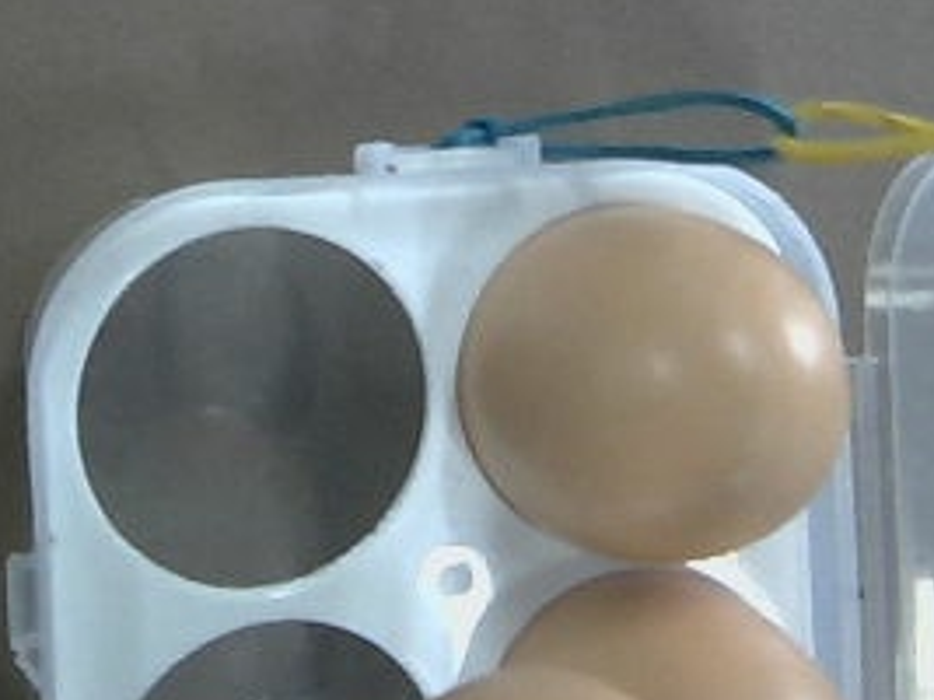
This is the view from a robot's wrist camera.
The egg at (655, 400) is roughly 4.6 centimeters across.
